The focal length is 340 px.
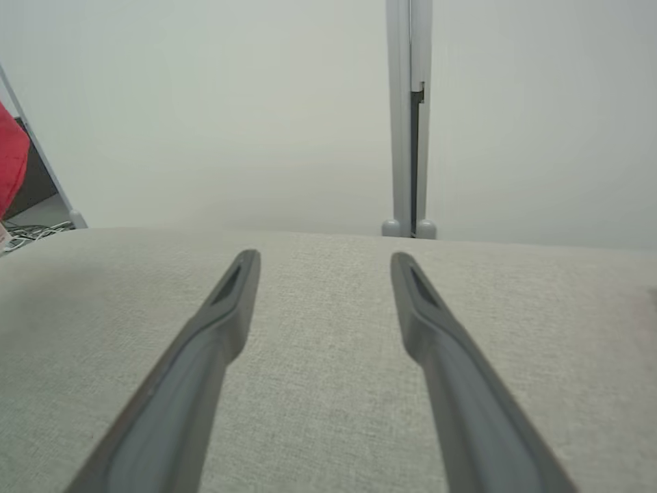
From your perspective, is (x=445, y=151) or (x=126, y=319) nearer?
(x=126, y=319)

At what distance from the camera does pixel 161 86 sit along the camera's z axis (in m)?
0.69

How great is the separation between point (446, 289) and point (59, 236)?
0.61m

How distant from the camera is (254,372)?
24.3 cm

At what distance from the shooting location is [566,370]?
8.42 inches

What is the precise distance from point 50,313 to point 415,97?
58.8cm

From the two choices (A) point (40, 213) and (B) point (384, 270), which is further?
(A) point (40, 213)

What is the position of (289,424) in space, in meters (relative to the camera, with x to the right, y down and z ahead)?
(-0.024, 0.110, 0.206)

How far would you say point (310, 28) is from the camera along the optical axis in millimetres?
547

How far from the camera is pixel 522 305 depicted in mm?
271

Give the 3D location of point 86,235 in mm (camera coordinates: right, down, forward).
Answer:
(-396, -18, 542)

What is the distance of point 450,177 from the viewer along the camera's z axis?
1.985 ft

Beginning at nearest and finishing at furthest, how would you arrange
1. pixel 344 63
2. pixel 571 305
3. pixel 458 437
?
pixel 458 437
pixel 571 305
pixel 344 63

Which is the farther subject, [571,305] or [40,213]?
[40,213]

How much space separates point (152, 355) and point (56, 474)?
0.09 metres

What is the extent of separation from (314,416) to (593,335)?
8.18 inches

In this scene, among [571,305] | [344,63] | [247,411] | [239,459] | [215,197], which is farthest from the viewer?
[215,197]

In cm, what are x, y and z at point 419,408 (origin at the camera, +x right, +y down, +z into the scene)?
(5.6, 9.9, 20.4)

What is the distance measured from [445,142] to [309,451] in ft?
1.75

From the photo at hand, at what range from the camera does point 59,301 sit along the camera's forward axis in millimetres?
358

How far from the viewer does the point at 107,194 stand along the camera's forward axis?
92.1cm

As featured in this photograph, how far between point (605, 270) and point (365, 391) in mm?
265

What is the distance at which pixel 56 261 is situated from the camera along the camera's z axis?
454 millimetres
